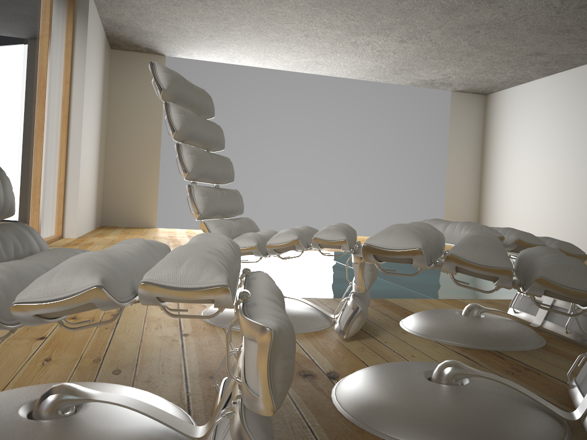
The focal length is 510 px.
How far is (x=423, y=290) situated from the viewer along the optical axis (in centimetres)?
299

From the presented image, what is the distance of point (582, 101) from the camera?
21.4 ft

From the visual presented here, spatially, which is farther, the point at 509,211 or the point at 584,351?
the point at 509,211

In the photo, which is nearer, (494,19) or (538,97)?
(494,19)

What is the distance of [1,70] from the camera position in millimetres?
2952

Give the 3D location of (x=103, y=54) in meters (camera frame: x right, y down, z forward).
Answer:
(-2.35, -1.85, 6.28)

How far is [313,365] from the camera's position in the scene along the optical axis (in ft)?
4.88

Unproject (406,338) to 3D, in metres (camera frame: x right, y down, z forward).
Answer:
(0.41, 0.49, 1.86)

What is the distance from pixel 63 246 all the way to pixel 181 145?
289 centimetres

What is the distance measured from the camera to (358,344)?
174 cm

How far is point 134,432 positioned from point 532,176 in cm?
748

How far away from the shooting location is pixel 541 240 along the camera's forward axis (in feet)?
5.85

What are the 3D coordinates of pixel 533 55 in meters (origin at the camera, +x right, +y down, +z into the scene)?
(2.97, -1.84, 6.27)

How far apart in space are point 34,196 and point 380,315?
2.93 m

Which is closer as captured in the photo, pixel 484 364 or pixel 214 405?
pixel 214 405

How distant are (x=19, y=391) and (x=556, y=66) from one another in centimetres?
726

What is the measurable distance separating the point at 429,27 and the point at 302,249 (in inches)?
175

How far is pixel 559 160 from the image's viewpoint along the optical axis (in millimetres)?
6851

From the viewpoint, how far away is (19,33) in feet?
10.7

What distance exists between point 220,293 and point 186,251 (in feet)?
0.36

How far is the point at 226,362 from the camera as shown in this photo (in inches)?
31.2

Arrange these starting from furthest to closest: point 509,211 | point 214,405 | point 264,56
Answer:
point 509,211 > point 264,56 > point 214,405

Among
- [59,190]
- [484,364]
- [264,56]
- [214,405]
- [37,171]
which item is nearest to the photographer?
[214,405]
